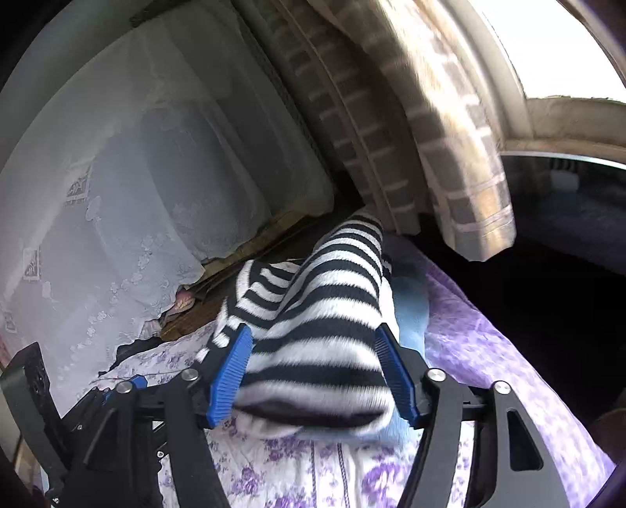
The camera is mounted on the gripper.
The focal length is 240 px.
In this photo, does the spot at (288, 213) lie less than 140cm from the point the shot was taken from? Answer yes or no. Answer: yes
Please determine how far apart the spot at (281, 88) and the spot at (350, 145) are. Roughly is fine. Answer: 43cm
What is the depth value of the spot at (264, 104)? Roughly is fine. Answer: 53cm
